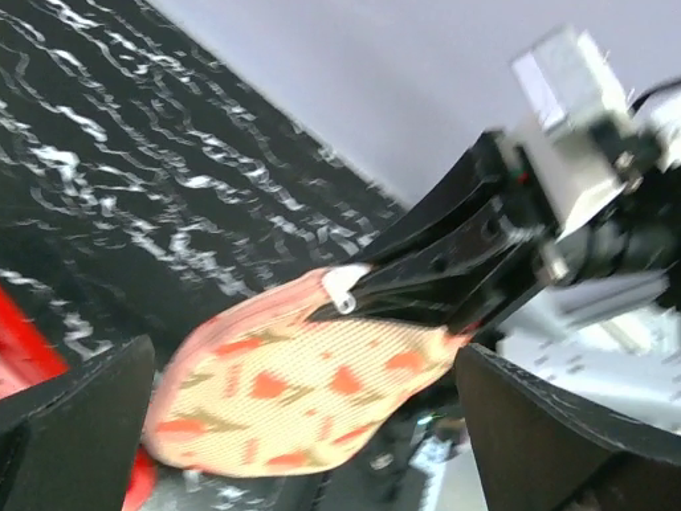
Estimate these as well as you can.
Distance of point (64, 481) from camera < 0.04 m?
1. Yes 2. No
2
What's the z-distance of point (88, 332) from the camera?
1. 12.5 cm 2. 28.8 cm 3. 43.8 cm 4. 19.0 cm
3
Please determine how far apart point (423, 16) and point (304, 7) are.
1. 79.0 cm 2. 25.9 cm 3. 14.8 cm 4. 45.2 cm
3
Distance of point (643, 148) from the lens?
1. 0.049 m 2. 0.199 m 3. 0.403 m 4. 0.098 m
2
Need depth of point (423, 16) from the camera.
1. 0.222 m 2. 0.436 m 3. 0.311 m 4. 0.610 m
4
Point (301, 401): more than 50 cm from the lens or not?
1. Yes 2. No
2
